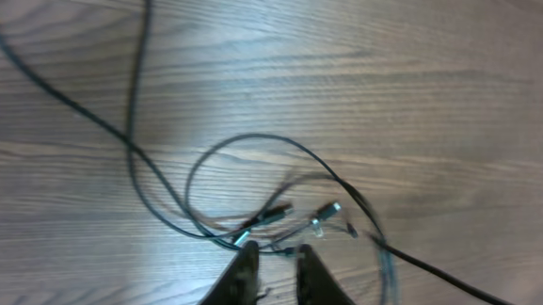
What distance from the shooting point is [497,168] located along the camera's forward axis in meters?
0.437

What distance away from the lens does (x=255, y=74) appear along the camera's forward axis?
0.311m

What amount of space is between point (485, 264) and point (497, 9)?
0.397m

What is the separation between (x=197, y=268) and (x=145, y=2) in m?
0.285

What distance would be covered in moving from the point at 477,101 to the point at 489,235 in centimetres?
23.4

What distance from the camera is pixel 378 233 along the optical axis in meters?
0.417

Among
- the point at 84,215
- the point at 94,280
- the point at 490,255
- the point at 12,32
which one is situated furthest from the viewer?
the point at 490,255

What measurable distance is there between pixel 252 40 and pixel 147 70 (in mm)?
103

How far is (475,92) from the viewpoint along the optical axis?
386mm

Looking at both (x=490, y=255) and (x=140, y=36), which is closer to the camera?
(x=140, y=36)

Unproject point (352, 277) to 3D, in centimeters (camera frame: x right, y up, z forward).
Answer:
(11.5, -17.7, 42.9)

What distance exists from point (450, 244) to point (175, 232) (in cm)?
40.3

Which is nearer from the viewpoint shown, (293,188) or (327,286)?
(327,286)

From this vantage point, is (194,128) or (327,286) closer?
(327,286)

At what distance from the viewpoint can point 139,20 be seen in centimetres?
27.2

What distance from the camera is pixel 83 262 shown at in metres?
0.326

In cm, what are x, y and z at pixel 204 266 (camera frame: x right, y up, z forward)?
(-7.8, -13.5, 36.4)

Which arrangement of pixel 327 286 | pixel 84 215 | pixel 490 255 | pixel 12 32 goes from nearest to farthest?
pixel 327 286, pixel 12 32, pixel 84 215, pixel 490 255

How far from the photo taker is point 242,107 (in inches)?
12.50

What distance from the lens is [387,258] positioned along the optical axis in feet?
1.429

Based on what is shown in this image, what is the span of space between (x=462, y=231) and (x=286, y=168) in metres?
0.315

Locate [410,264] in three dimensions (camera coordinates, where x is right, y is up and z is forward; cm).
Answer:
(21.0, -16.8, 45.2)

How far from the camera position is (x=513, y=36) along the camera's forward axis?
374mm
